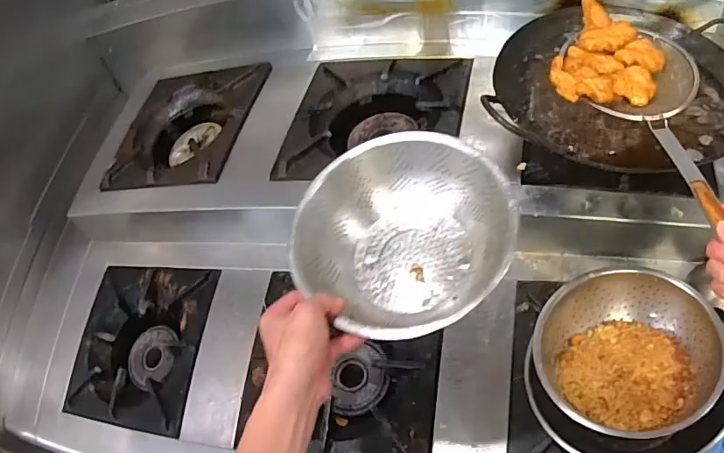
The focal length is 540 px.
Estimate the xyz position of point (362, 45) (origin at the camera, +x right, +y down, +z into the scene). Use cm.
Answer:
(-1.7, -34.8, 100.9)

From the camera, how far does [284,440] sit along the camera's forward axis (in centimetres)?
40.2

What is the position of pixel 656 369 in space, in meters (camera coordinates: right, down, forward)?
(0.370, 0.180, 0.593)

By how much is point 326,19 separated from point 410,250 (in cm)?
59.4

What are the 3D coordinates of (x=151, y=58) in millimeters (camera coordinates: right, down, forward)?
(-515, -394, 1157)

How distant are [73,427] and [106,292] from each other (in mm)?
260

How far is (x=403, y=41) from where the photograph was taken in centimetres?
100.2

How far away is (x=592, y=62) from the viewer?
0.64 meters

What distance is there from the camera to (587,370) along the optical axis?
618 mm

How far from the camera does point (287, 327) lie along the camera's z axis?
1.483 feet

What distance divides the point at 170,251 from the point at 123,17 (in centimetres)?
58.7

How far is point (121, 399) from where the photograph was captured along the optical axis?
823 millimetres

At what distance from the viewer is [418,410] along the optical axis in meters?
0.70

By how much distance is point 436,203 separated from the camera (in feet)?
2.02

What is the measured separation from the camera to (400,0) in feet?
3.04
